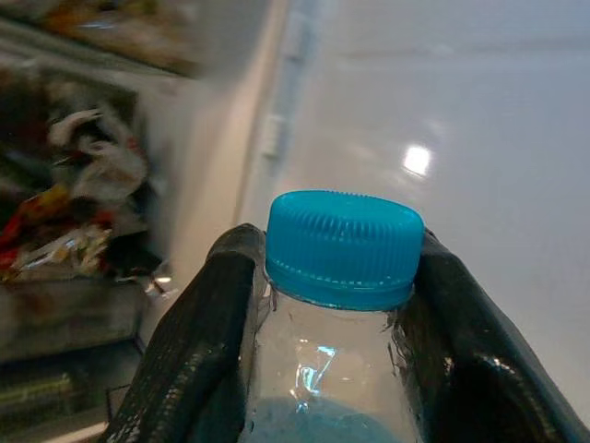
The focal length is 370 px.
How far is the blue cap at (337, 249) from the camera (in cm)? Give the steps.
Physical size ~ 2.9 cm
Endpoints: (266, 240), (418, 261)
Size in pixels = sqrt((418 - 266)**2 + (261 - 240)**2) = 153 px
Distance from the camera = focal length * physical size / size in pixels = 370 * 2.9 / 153 = 7.0 cm
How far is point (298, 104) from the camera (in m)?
0.302
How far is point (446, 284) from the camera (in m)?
0.066
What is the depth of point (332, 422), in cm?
7.8
